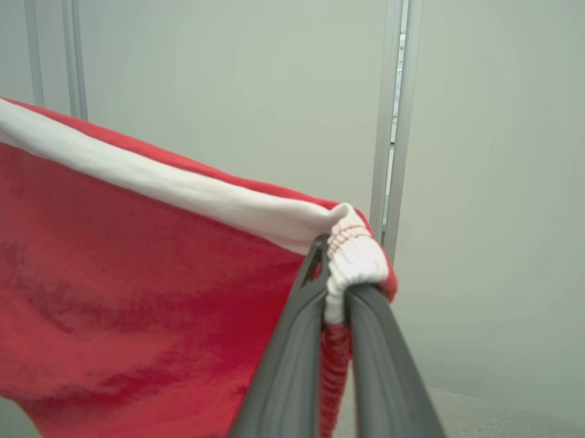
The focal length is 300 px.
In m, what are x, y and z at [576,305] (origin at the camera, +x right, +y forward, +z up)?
(0.549, 0.510, -0.170)

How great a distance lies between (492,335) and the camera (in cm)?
58.7

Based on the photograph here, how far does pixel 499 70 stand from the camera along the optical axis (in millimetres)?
452

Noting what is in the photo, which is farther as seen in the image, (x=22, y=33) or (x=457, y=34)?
(x=22, y=33)

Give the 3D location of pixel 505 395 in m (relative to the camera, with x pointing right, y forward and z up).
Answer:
(0.472, 0.604, -0.394)

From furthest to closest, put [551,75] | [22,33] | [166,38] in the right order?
[22,33] > [166,38] > [551,75]

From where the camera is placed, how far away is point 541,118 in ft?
1.47

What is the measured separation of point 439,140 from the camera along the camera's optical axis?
1.674 ft

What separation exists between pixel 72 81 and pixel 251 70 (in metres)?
0.46

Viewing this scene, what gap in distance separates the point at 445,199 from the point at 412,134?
0.14m

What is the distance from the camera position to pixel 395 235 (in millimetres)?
568

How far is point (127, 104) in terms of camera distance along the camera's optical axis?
0.71m

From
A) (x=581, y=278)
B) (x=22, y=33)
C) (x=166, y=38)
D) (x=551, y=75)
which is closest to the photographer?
(x=551, y=75)

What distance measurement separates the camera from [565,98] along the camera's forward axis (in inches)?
16.88

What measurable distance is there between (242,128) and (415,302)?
1.683ft

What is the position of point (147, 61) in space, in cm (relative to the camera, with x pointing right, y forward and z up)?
(-31.2, 67.3, 34.3)

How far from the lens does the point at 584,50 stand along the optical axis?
40.4 centimetres

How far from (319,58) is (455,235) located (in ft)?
1.40

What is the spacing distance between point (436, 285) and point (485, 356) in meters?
0.21

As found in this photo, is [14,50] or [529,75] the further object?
[14,50]

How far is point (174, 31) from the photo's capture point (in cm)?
63.5

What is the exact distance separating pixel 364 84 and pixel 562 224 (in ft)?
1.45
